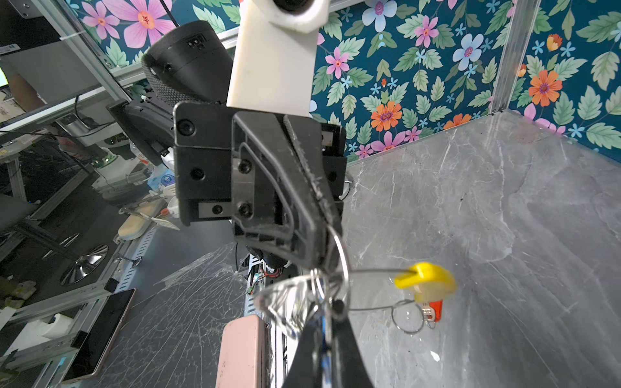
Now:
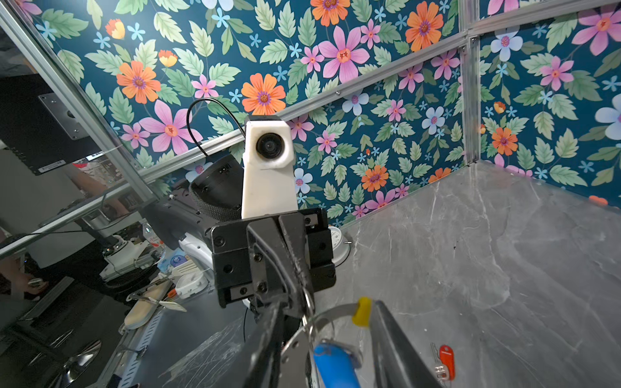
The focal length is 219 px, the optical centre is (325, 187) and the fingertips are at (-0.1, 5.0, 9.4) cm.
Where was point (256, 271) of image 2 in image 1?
[240, 187]
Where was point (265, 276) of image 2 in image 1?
[252, 196]
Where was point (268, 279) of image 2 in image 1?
[255, 201]
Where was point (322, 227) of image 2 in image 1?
[336, 152]
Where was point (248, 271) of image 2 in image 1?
[227, 184]
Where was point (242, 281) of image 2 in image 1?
[218, 196]
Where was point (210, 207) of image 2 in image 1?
[174, 93]
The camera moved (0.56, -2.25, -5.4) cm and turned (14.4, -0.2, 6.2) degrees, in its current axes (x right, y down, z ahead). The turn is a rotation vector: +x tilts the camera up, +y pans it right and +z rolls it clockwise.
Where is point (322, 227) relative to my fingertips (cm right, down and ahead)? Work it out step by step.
Same point in image 1: (336, 152)
Lens distortion: small, but non-square pixels can throw off triangulation
Depth ~ 20.9 cm
Right of the camera = (x - centre x) * depth / focal length = (322 - 325) * 20.9 / 219 = -0.3 cm
Down from the camera = (y - centre y) * depth / focal length = (227 - 187) * 20.9 / 219 = 3.8 cm
From the fingertips = (right, down, depth) - fingertips = (-0.3, 3.8, 20.9) - (-0.1, 5.0, 9.4) = (-0.2, -1.2, 11.5) cm
Would the fingertips close on that exact spot? no
